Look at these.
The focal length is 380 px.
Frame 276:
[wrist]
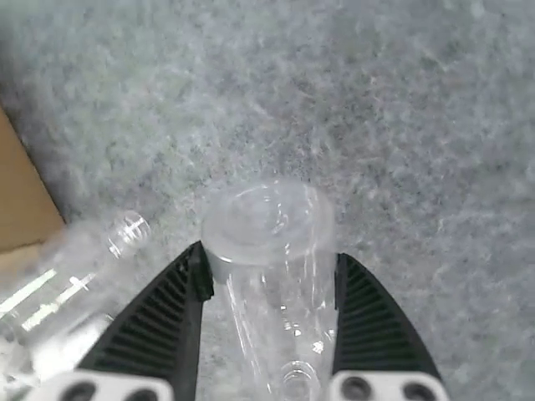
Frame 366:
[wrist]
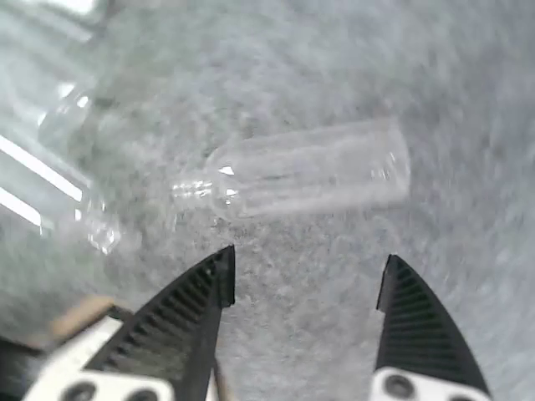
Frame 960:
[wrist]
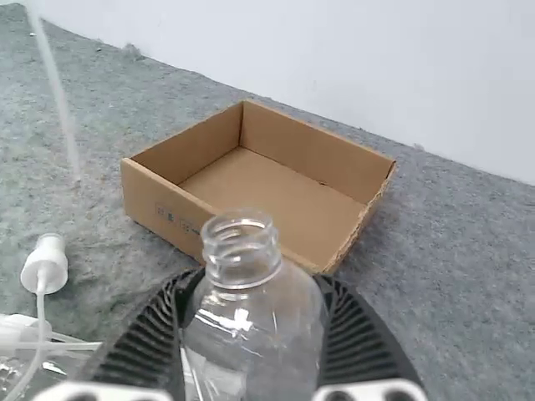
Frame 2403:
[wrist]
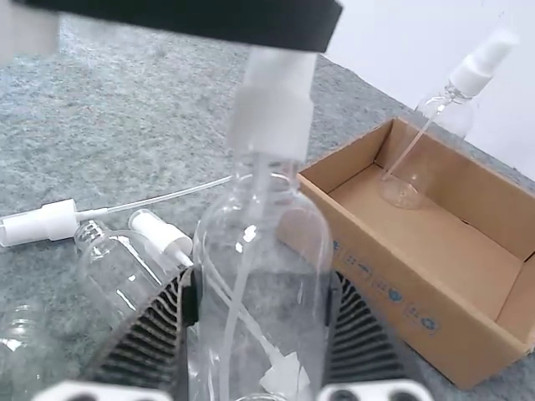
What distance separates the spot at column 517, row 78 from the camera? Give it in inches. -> It's about 15.3in away.
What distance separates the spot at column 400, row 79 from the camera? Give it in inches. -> Somewhere near 18.6in.
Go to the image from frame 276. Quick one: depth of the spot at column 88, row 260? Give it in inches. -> Maybe 8.3in.
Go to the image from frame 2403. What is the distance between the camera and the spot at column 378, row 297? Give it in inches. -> The spot at column 378, row 297 sits about 9.0in away.
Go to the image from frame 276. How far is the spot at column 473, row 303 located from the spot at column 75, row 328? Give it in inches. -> That's roughly 8.4in.
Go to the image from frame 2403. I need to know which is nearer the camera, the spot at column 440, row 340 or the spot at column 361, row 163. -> The closer one is the spot at column 440, row 340.
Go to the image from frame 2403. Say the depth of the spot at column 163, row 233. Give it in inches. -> About 8.9in from the camera.
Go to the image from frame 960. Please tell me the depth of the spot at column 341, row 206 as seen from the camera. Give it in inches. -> It's 13.7in away.
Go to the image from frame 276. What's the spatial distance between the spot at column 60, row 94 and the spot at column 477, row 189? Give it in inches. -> Around 8.7in, point to point.
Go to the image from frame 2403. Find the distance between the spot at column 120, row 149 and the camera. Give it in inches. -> Around 11.5in.
